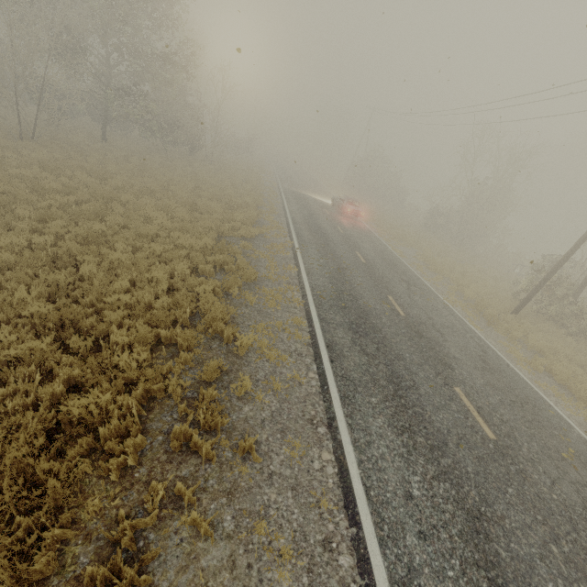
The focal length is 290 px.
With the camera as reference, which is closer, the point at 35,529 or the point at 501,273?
the point at 35,529

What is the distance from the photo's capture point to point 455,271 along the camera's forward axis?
20.7 metres

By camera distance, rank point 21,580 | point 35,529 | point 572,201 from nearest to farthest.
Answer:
point 21,580 < point 35,529 < point 572,201

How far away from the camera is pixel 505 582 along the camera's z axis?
4129 millimetres

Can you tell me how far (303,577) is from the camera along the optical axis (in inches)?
147

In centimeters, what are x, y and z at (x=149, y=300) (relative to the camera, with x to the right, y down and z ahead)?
(-369, 18, 754)

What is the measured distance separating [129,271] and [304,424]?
242 inches

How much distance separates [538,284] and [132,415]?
17586 mm

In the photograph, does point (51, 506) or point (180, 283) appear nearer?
point (51, 506)

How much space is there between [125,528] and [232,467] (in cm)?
155

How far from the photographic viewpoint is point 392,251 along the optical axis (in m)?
19.5

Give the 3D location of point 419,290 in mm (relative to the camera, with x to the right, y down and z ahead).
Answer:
(6079, -155, 14148)

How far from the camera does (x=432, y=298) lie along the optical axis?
13.7 meters

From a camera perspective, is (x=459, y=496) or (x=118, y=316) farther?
(x=118, y=316)

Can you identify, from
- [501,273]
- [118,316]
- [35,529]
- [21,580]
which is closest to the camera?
[21,580]

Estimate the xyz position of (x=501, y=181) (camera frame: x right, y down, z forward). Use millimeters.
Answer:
(17939, -9702, 25344)

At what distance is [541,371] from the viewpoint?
1070 centimetres

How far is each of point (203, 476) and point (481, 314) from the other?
1476cm

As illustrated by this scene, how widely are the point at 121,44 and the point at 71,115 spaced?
9920mm

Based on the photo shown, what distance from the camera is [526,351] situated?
478 inches
